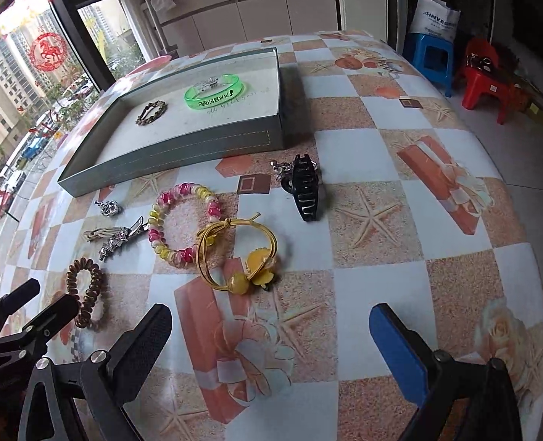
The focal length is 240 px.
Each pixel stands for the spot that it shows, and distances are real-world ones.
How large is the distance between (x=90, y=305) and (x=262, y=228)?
0.153m

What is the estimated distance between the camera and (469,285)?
0.108m

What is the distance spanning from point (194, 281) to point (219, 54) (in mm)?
485

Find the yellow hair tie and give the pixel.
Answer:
(237,254)

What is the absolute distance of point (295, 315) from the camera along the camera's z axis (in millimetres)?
125

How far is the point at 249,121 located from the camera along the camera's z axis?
0.172 meters

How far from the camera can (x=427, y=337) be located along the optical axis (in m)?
0.101

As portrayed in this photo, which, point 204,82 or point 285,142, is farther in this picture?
point 204,82

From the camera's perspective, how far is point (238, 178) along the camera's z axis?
18.8 cm

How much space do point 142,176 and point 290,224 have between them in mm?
169

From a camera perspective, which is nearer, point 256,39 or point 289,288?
point 289,288

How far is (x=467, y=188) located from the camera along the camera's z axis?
0.142 m

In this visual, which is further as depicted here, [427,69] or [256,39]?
[427,69]

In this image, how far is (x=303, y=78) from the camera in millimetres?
271

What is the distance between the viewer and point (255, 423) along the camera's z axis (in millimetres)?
93

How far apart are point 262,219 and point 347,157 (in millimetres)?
87

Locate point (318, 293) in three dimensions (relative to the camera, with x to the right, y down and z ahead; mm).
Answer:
(27, 42, 129)

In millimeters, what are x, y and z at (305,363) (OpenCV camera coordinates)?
(18, 77, 109)
